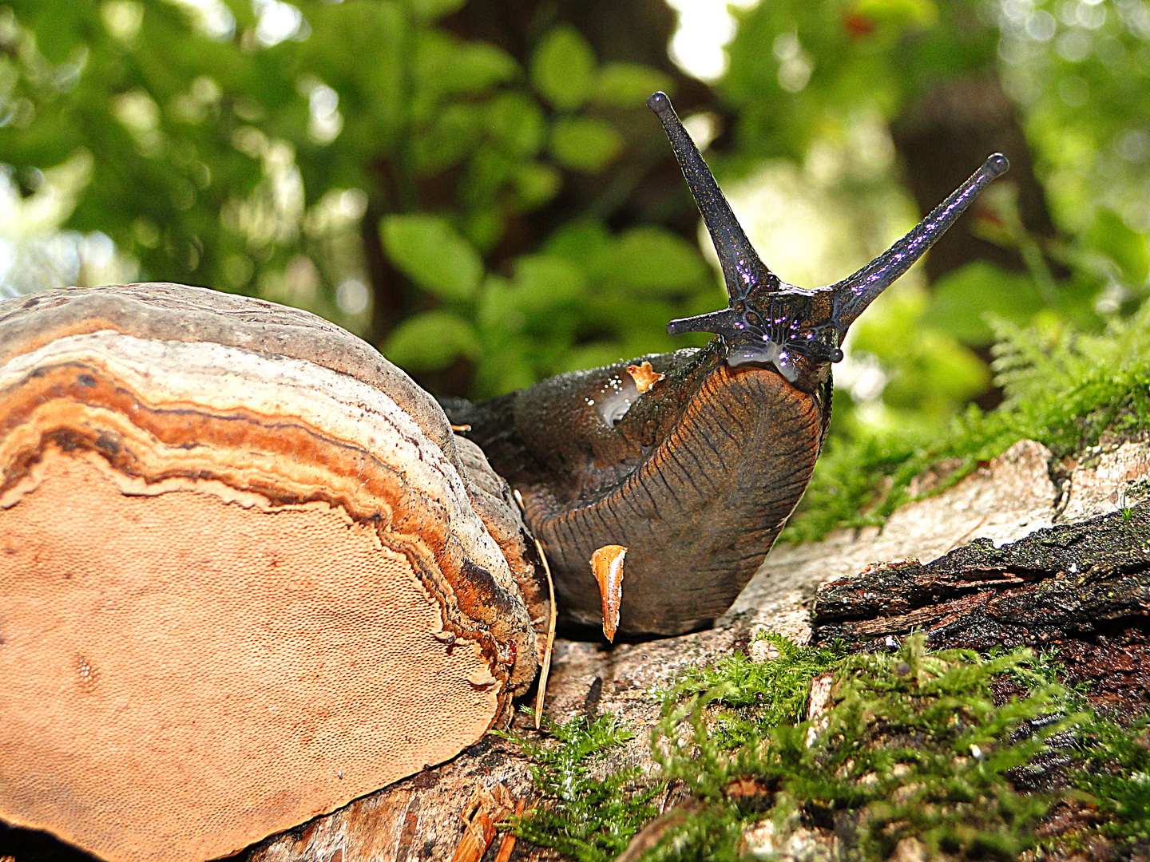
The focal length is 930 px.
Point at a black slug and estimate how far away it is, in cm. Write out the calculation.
Pixel: (689, 429)
Edge pixels: (556, 590), (993, 158)
Size in pixels = sqrt((993 - 556)^2 + (590 - 158)^2) = 614 px
True size ≈ 5.2 cm
Depth = focal length * true size / size in pixels = 930 * 5.2 / 614 = 7.9 cm
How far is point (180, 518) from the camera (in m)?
0.056
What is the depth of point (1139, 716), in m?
0.059
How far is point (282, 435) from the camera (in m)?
0.057
